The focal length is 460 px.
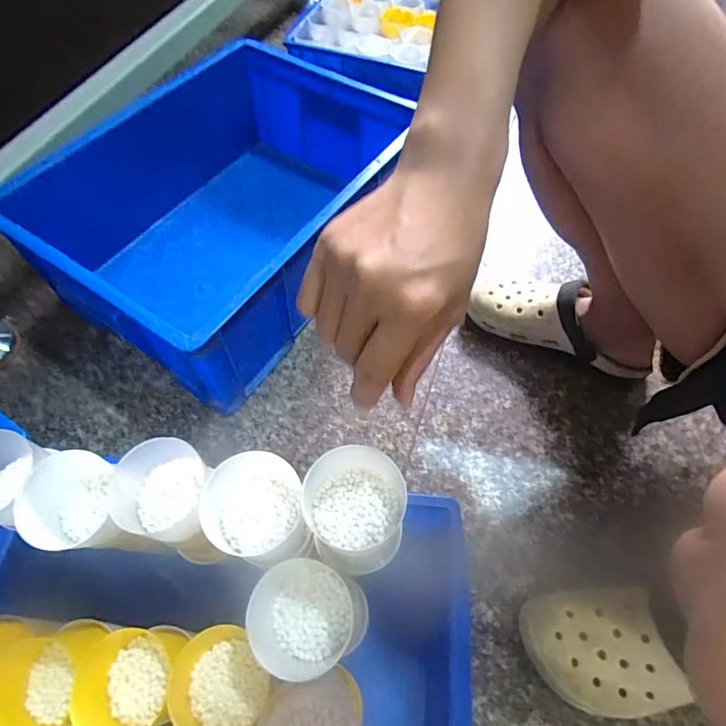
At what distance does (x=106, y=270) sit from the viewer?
0.660 meters

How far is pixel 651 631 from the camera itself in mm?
416

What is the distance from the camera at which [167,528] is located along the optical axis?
318 millimetres

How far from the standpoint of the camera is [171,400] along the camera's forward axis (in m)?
0.569

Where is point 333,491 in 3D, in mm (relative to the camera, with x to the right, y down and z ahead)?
(-20, 88, 310)

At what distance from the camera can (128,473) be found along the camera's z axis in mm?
316

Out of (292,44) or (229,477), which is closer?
(229,477)

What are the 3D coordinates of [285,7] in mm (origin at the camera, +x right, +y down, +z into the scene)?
(-185, -843, 1074)

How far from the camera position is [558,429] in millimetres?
575

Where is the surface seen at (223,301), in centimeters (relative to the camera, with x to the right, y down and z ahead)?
(-19.9, -8.7, 64.0)

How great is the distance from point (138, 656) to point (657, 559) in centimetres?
49.7

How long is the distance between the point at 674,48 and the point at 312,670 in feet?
1.520

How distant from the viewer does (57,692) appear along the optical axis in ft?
1.056

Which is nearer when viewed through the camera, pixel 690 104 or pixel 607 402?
pixel 690 104

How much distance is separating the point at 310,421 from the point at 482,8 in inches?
17.44

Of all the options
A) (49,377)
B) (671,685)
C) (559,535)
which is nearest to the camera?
(671,685)

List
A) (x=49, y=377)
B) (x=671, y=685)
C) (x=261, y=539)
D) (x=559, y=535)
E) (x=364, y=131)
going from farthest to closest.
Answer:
(x=364, y=131)
(x=49, y=377)
(x=559, y=535)
(x=671, y=685)
(x=261, y=539)

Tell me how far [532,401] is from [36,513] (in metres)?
0.534

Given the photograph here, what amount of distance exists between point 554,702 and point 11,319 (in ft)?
2.574

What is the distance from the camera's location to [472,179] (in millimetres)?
227

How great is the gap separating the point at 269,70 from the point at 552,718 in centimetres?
86.6

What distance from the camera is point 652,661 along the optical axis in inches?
16.04

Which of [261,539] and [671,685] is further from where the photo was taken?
[671,685]
